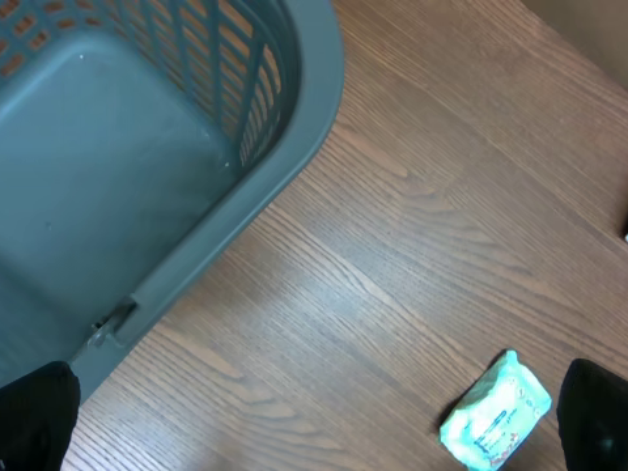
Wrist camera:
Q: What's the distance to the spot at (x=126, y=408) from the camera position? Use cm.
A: Approx. 42.8cm
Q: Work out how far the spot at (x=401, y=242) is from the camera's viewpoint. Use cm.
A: Approx. 47.6cm
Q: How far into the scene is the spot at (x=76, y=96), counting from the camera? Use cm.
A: Approx. 43.2cm
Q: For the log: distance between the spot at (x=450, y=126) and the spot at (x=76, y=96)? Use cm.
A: Approx. 40.8cm
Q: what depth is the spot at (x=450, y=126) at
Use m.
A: Approx. 0.492m
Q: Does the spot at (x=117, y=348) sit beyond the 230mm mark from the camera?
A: No
